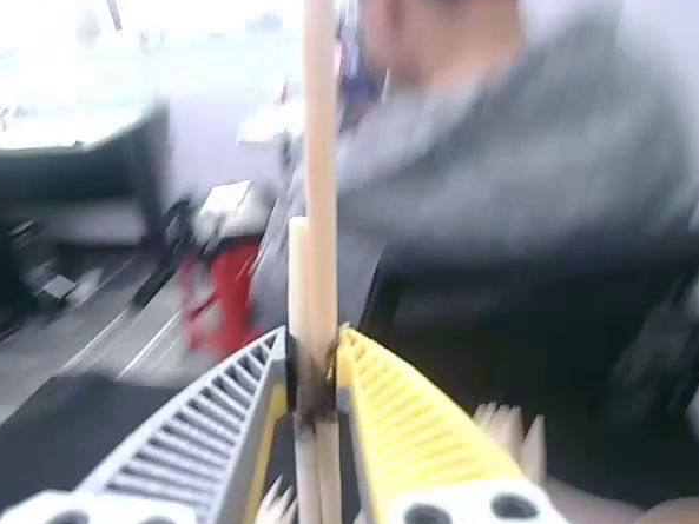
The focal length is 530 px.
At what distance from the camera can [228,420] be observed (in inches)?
3.73

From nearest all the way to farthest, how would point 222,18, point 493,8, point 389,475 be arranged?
point 389,475
point 493,8
point 222,18

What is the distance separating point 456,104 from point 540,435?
0.31 m

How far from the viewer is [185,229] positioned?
1.62 m

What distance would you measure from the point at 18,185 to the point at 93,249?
51.2 cm

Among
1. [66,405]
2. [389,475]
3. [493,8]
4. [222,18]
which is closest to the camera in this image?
[389,475]

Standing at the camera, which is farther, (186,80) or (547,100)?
(186,80)

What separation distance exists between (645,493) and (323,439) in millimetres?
430

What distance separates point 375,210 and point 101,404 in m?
0.36

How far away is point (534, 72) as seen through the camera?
17.90 inches

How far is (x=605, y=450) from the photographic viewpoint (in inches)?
19.47

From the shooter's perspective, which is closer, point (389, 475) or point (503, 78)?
point (389, 475)

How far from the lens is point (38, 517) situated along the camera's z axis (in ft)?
0.22

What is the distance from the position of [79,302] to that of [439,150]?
216.9cm

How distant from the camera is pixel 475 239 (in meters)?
0.50

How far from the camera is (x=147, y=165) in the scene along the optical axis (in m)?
2.27

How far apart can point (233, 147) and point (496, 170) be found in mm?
1987

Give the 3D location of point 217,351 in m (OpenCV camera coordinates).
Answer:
(-0.429, 0.291, 1.730)

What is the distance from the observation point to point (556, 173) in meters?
0.47

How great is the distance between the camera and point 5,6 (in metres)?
2.20

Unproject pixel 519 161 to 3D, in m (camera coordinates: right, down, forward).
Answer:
(0.149, -0.088, 0.476)

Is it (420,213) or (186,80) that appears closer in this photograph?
(420,213)

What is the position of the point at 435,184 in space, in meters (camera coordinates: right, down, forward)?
(0.079, -0.072, 0.497)
